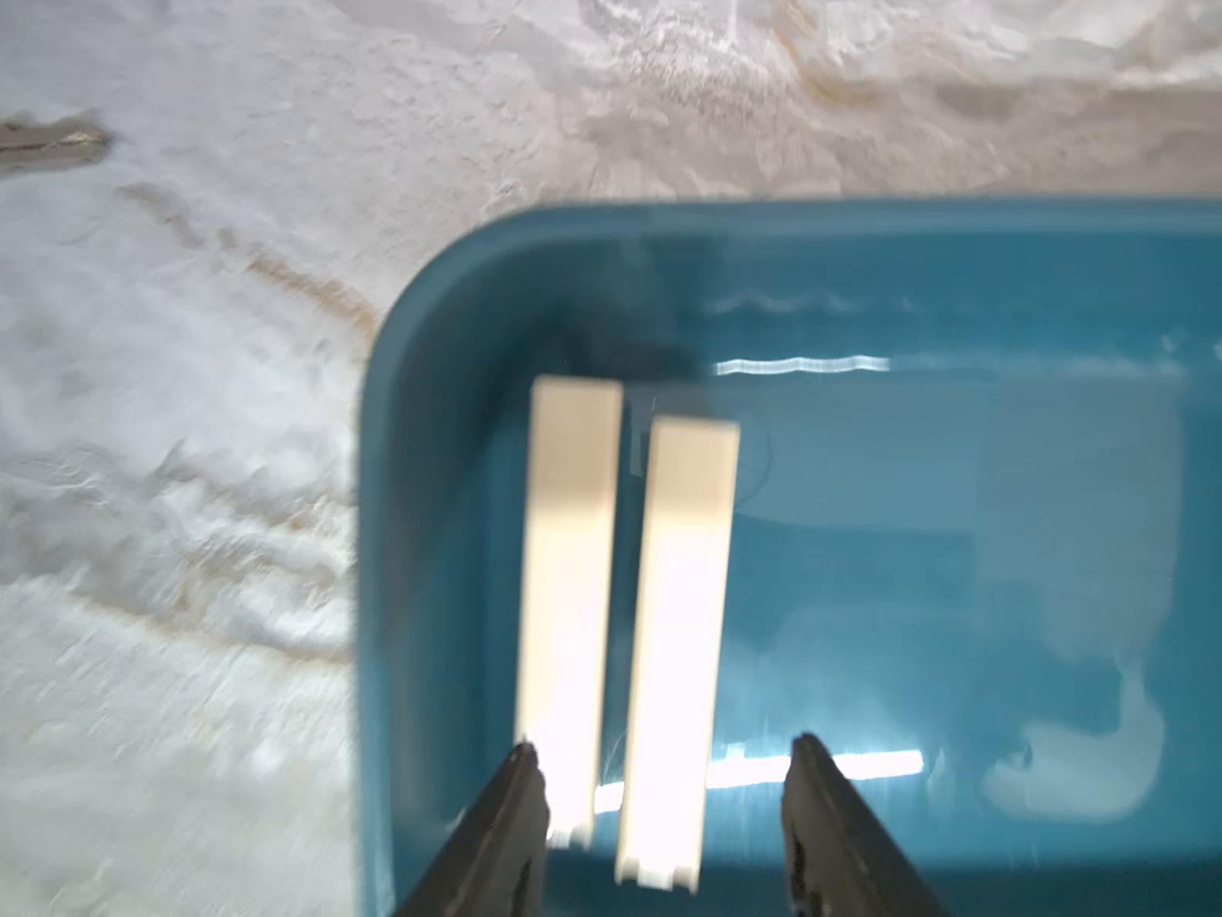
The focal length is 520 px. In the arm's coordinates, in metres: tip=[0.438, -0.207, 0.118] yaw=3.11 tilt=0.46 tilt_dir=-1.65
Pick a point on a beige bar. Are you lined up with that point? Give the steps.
Beige bar: pixel (691, 445)
Where the gripper would land: (664, 640)
Error right in the image ≈ 0.008 m
Error up in the image ≈ 0.053 m
Image right, in the arm's axes = (cos(yaw), sin(yaw)) = (cos(3.11), sin(3.11)) = (-1.000, 0.032)
Image up, in the arm's axes = (-sin(yaw), cos(yaw)) = (-0.032, -1.000)
Move = error right × image right + error up × image up = 0.008 × (-1.000, 0.032) + 0.053 × (-0.032, -1.000) = (-0.010, -0.053) m
New position = tip + move = (0.438, -0.207) + (-0.010, -0.053) = (0.428, -0.260) m
Length of the move = √((-0.010)² + (-0.053)²) = 0.054 m
Lined up (within 0.02 m)? 0.054 ≥ 0.02, so no
